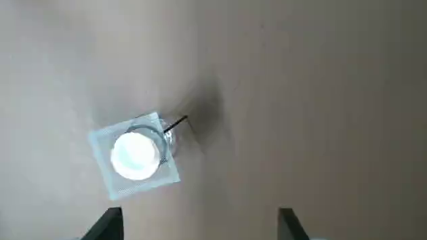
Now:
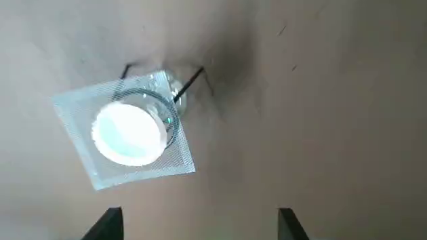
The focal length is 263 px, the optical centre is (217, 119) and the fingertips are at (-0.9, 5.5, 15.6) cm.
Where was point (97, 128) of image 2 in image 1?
[114, 152]
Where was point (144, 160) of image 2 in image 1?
[145, 174]
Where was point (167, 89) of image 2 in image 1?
[158, 123]
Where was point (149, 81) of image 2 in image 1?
[147, 119]
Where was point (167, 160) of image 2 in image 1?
[161, 173]
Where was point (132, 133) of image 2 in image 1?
[137, 154]
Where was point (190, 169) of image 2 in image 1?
[177, 179]
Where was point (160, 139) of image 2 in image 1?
[155, 157]
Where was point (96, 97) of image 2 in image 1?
[115, 132]
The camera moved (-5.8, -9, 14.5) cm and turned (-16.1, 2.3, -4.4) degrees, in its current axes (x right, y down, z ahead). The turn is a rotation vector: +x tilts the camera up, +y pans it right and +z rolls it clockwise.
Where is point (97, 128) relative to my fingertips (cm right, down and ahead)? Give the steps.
In image 1: (114, 152)
Lens distortion: small
Without the rotation = (114, 152) rotated by (16.1, -2.3, 4.4) degrees = (101, 69)
Parallax in y = 69 - 128 = -59 px
Pixels from centre = 69 - 119 = -50 px
Depth = (focal length * move down - pixels from centre * move ahead) / parallax = (263 * (-9) - (-50) * 14.5) / (-59) = (-2367 - (-725)) / (-59) = -1642 / (-59) = 27.8 cm
Right of the camera = (x - centre x) * depth / focal length = (97 - 217) * 27.8 / 263 = -12.7 cm
Down from the camera = (y - centre y) * depth / focal length = (128 - 119) * 27.8 / 263 = 1.0 cm
Offset = (right, down, depth) - fingertips = (-12.7, 1.0, 27.8) - (-0.9, 5.5, 15.6) = (-11.8, -4.5, 12.2) cm
Between the fingers? no
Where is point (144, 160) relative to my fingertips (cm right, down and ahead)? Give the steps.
In image 1: (145, 174)
Lens distortion: small
Without the rotation = (145, 174) rotated by (16.1, -2.3, 4.4) degrees = (134, 93)
Parallax in y = 93 - 160 = -67 px
Pixels from centre = 93 - 119 = -26 px
Depth = (focal length * move down - pixels from centre * move ahead) / parallax = (263 * (-9) - (-26) * 14.5) / (-67) = (-2367 - (-377)) / (-67) = -1990 / (-67) = 29.7 cm
Right of the camera = (x - centre x) * depth / focal length = (144 - 217) * 29.7 / 263 = -8.2 cm
Down from the camera = (y - centre y) * depth / focal length = (160 - 119) * 29.7 / 263 = 4.6 cm
Offset = (right, down, depth) - fingertips = (-8.2, 4.6, 29.7) - (-0.9, 5.5, 15.6) = (-7.3, -0.9, 14.1) cm
Between the fingers? no
